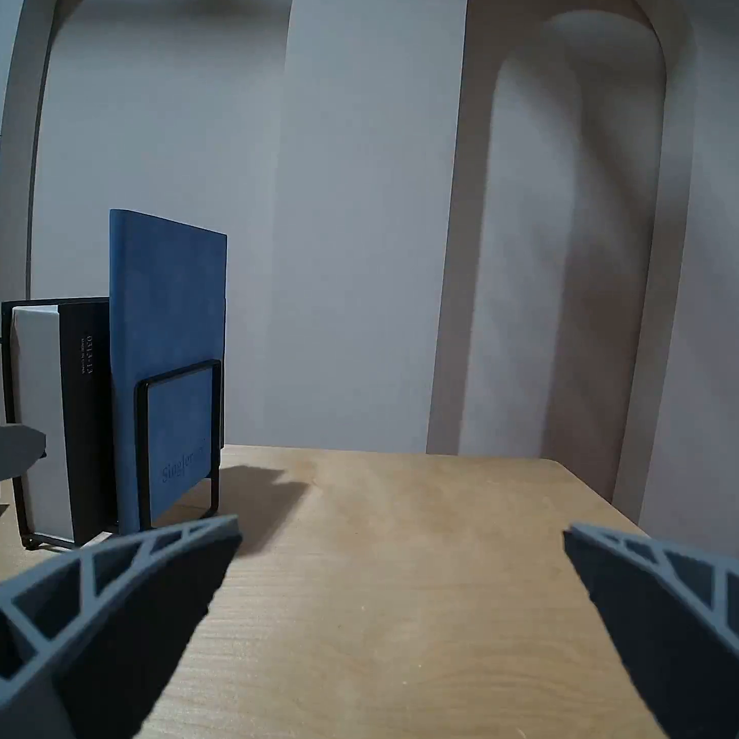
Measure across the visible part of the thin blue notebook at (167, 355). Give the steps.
Real span: about 20.9 cm
Opposite edges: (167, 509), (168, 220)
Span in the image = sqrt((168 - 167)^2 + (509 - 220)^2) = 289 px
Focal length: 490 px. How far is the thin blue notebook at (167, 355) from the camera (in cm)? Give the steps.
Depth = focal length * real span / span in the image = 490 * 20.9 / 289 = 35.4 cm
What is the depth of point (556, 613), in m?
0.340
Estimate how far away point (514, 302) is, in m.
1.678
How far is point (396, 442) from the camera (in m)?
1.501
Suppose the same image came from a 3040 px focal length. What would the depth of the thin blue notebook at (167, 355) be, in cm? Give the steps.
Depth = focal length * real span / span in the image = 3040 * 20.9 / 289 = 219.8 cm
